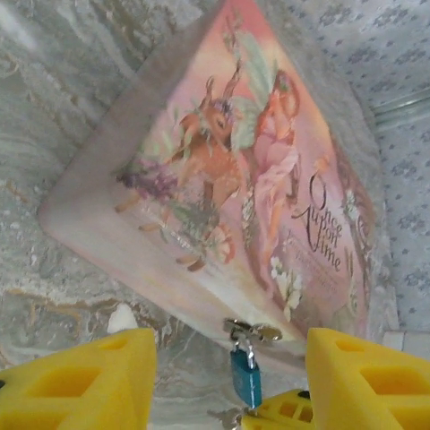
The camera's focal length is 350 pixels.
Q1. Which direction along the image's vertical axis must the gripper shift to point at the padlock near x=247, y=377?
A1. For pointing at the padlock near x=247, y=377, the required shift in the wrist image is down.

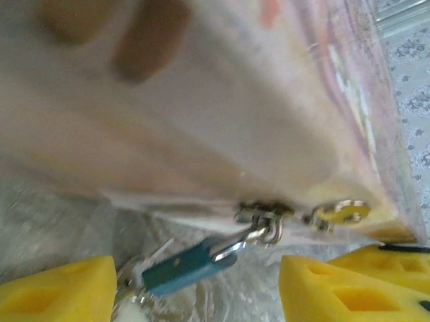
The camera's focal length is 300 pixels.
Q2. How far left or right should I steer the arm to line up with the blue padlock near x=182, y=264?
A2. Lining my fingers up with the blue padlock near x=182, y=264 takes a sideways move of 0.5 centimetres left.

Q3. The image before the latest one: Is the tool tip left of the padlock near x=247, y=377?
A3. yes

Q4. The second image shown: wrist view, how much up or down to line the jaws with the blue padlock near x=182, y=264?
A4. In the gripper frame, the vertical correction needed to align with the blue padlock near x=182, y=264 is 0.2 centimetres up.

